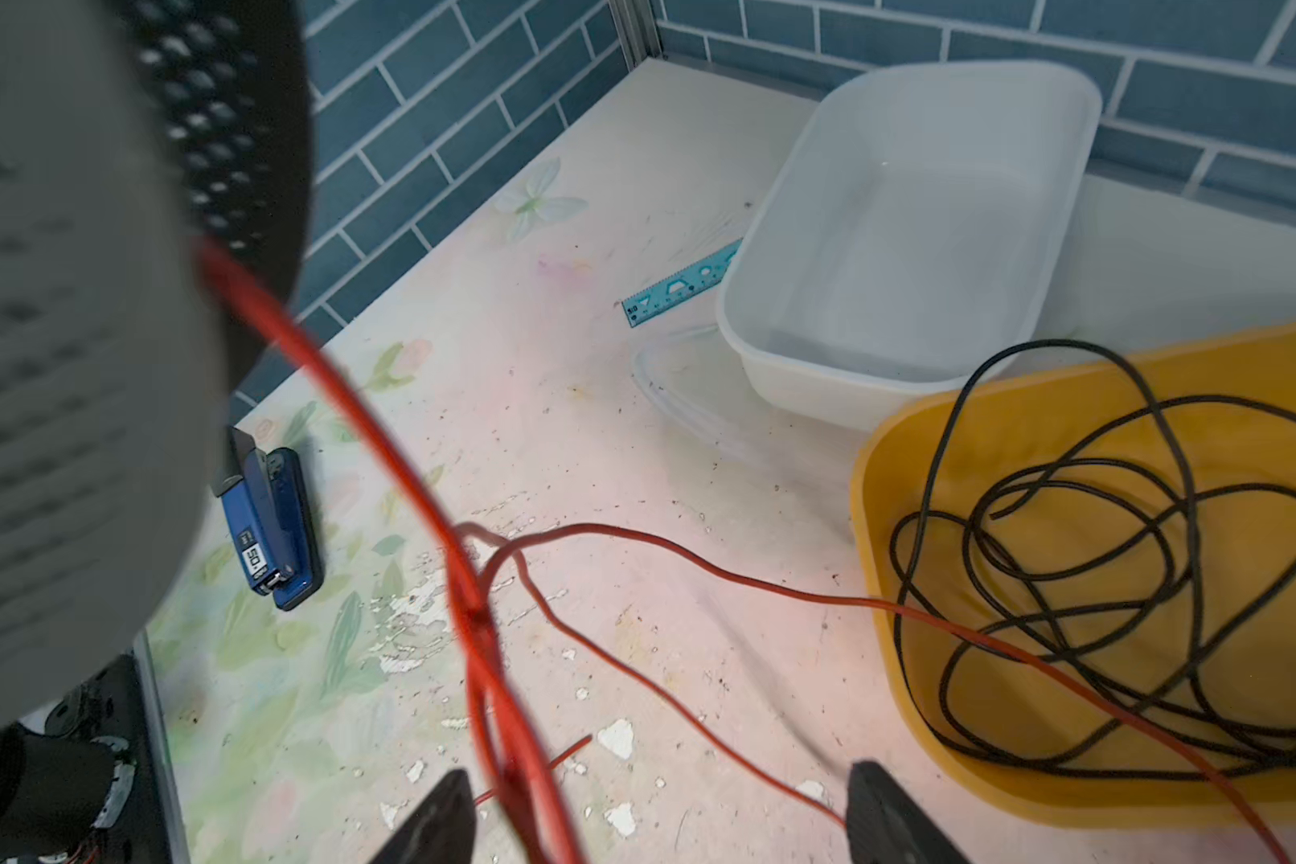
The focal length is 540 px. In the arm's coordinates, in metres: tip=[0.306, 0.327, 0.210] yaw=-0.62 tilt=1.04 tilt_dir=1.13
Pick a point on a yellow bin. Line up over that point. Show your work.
Yellow bin: at (1281, 653)
Spot straight below the gripper: (771, 821)
Error right in the image ≈ 0.218 m
Error up in the image ≈ 0.055 m
Image right, in the arm's axes = (cos(yaw), sin(yaw)) = (cos(-0.62), sin(-0.62)) = (0.814, -0.581)
Image up, in the arm's axes = (-sin(yaw), cos(yaw)) = (0.581, 0.814)
Move = error right * image right + error up * image up = 0.218 * (0.814, -0.581) + 0.055 * (0.581, 0.814) = (0.209, -0.082) m
Target = tip + move = (0.306, 0.327) + (0.209, -0.082) = (0.515, 0.245) m
Distance to move = sqrt(0.209^2 + (-0.082)^2) = 0.225 m
Lined up already (within 0.02 m)? 0.225 >= 0.02, so no
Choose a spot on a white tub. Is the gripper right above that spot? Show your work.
White tub: at (890, 274)
Spot straight below the gripper: (771, 821)
Error right in the image ≈ 0.117 m
Error up in the image ≈ 0.304 m
Image right, in the arm's axes = (cos(yaw), sin(yaw)) = (cos(-0.62), sin(-0.62)) = (0.814, -0.581)
Image up, in the arm's axes = (-sin(yaw), cos(yaw)) = (0.581, 0.814)
Move = error right * image right + error up * image up = 0.117 * (0.814, -0.581) + 0.304 * (0.581, 0.814) = (0.272, 0.179) m
Target = tip + move = (0.306, 0.327) + (0.272, 0.179) = (0.578, 0.506) m
Distance to move = sqrt(0.272^2 + 0.179^2) = 0.326 m
Lined up (within 0.02 m)? 0.326 >= 0.02, so no
